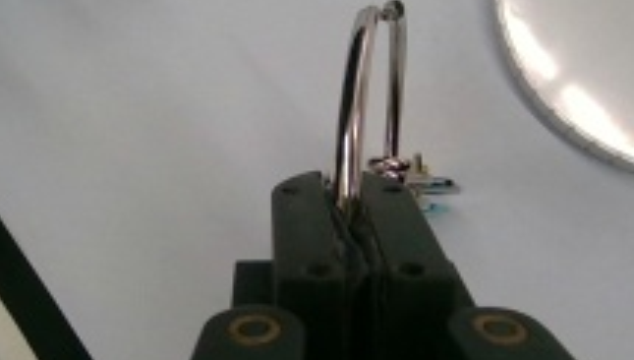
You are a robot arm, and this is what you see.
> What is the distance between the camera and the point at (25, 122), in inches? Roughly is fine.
The camera is 13in from the point at (25, 122).
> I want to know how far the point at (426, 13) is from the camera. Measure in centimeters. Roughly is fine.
About 29cm from the camera.
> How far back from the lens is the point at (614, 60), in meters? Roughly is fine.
About 0.26m from the camera.
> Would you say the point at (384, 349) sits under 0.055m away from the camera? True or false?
False
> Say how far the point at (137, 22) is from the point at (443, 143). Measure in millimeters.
Straight line: 164mm.
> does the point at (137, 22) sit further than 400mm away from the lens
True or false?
False
